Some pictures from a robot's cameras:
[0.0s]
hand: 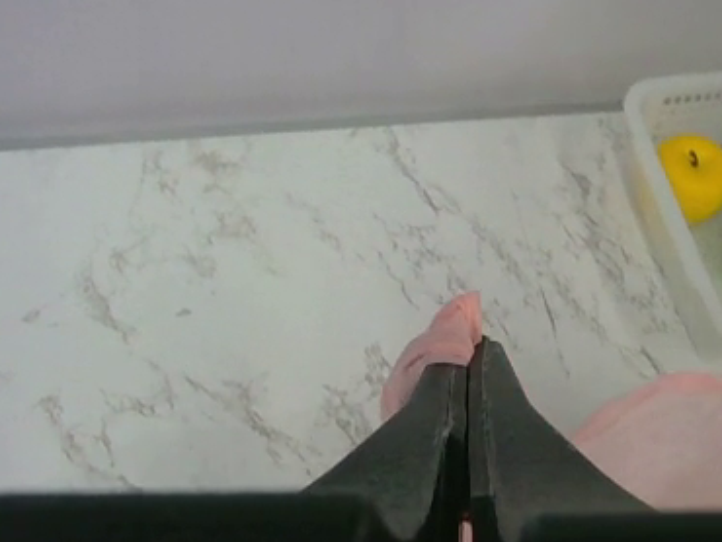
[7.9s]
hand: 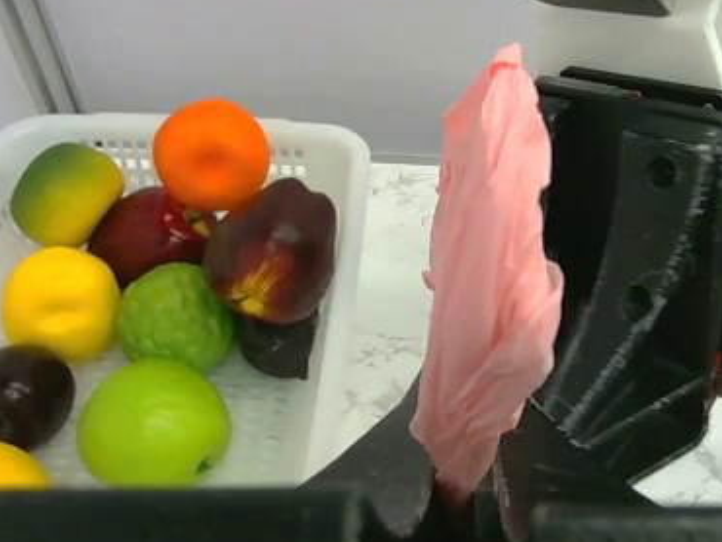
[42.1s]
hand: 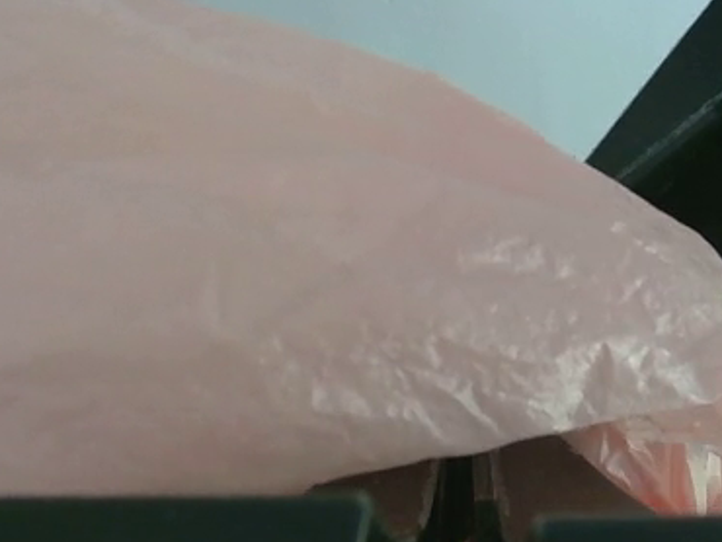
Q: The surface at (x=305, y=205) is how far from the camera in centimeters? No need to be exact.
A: 10
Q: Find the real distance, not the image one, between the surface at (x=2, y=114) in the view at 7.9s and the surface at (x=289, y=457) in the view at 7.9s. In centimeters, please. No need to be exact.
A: 42
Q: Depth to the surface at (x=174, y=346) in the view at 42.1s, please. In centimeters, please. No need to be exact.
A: 9
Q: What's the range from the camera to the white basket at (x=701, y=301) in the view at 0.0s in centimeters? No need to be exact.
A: 54
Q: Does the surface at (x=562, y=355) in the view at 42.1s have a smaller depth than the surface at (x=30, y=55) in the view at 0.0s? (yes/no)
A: Yes.
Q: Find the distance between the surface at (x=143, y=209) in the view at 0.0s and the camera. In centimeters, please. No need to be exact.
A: 67
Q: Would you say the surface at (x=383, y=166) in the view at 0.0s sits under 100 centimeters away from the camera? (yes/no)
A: Yes.
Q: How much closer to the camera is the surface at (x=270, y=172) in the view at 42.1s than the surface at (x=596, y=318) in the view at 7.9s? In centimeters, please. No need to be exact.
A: 8
